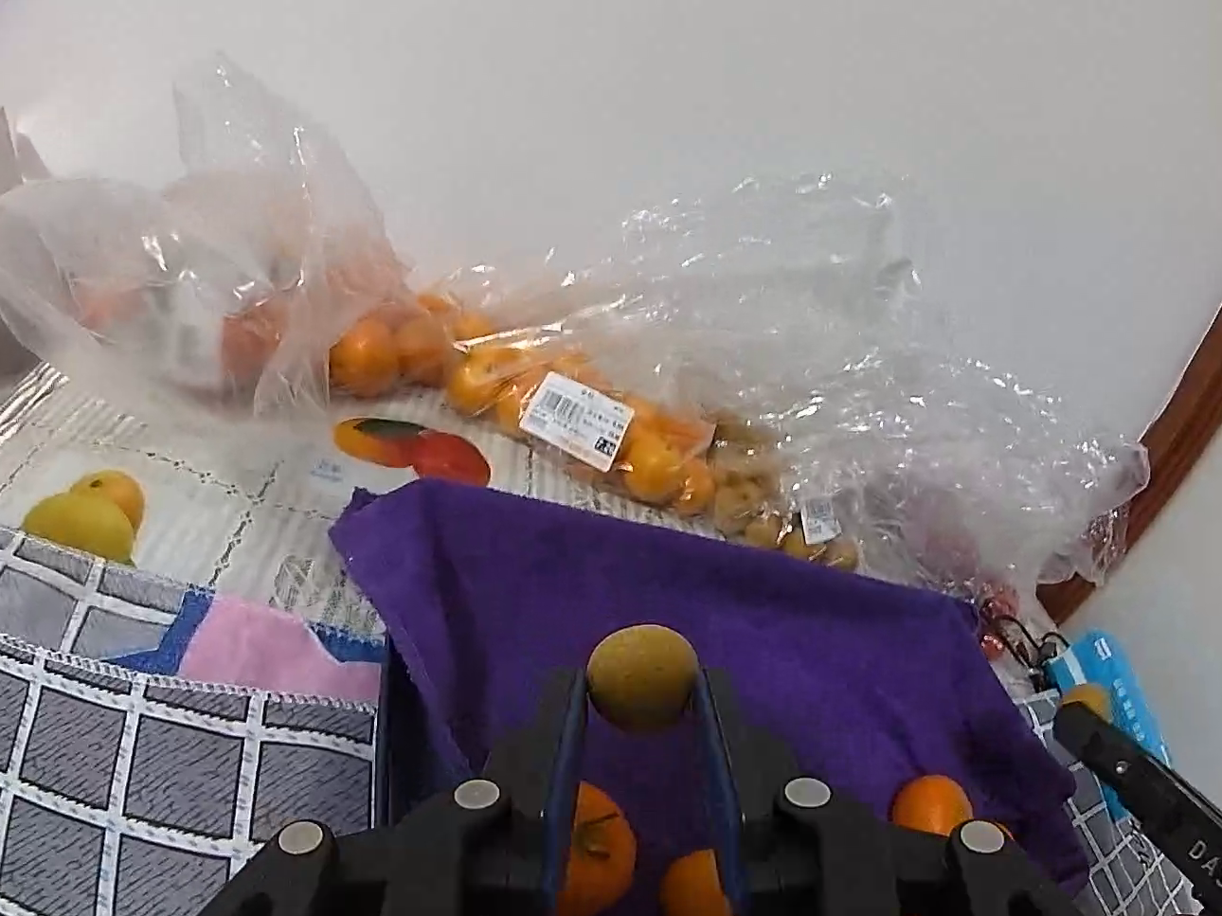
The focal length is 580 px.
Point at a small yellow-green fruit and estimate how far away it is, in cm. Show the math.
Pixel: (641, 675)
Edges: (643, 624), (643, 731)
Apparent span = 731 - 624 = 107 px
Physical span: about 2.3 cm
Depth = focal length * physical span / apparent span = 580 * 2.3 / 107 = 12.5 cm
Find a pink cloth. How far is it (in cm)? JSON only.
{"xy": [270, 645], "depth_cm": 16.5}
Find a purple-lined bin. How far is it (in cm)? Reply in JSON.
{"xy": [838, 664], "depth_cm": 29.2}
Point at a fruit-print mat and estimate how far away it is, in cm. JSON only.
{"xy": [204, 484], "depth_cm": 19.3}
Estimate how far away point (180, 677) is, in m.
0.138
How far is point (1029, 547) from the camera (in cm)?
34.9
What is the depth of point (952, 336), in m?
0.410
